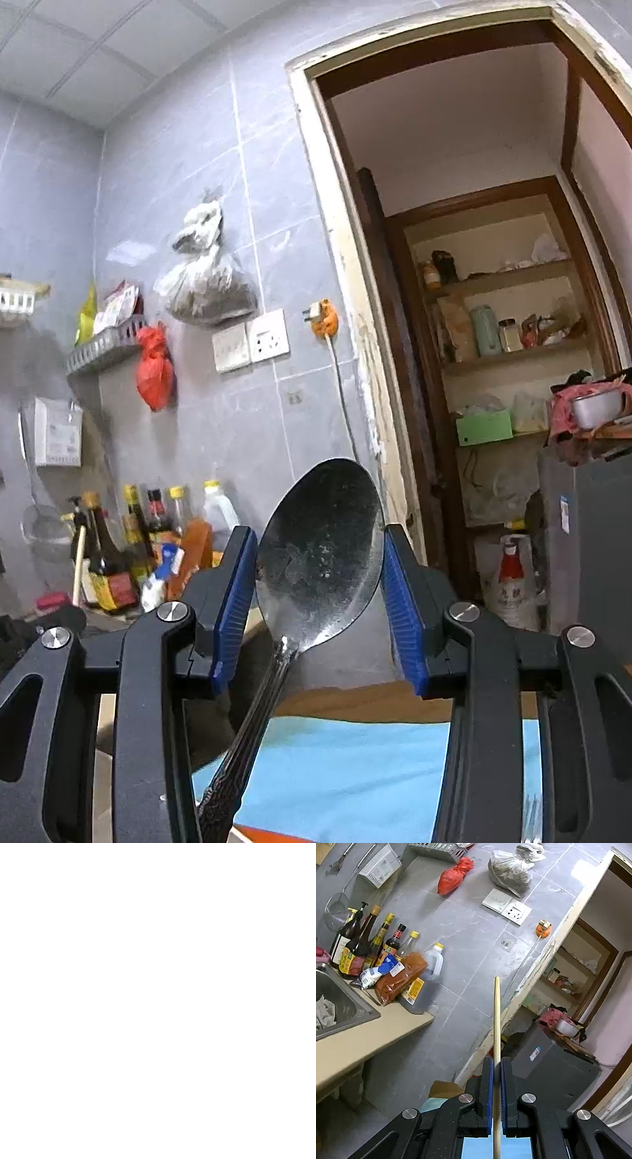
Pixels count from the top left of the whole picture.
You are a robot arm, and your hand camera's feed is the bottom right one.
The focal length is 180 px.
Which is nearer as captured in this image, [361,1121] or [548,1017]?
[361,1121]

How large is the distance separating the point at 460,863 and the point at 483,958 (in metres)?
0.41

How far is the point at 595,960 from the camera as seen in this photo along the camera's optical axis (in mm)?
1695

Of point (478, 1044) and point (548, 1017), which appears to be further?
point (548, 1017)

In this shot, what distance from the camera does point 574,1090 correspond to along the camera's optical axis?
0.99 m

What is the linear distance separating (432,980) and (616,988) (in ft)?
5.60

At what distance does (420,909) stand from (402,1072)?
719mm

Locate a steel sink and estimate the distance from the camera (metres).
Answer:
(347, 998), 0.450 metres

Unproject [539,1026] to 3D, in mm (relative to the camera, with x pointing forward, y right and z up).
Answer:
(1326, 512, -193)

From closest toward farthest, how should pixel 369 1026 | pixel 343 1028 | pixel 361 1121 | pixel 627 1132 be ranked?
pixel 343 1028
pixel 369 1026
pixel 627 1132
pixel 361 1121

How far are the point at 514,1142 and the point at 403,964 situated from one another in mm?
598

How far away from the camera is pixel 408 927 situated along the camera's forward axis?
67.1 centimetres

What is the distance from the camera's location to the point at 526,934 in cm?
60.1

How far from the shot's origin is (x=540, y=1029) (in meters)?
1.23

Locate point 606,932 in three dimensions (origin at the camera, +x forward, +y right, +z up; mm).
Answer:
(1531, 1473, 830)

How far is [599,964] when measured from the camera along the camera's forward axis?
5.516ft

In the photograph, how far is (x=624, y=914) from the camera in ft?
4.04

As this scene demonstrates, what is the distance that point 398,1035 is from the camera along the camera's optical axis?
0.45m
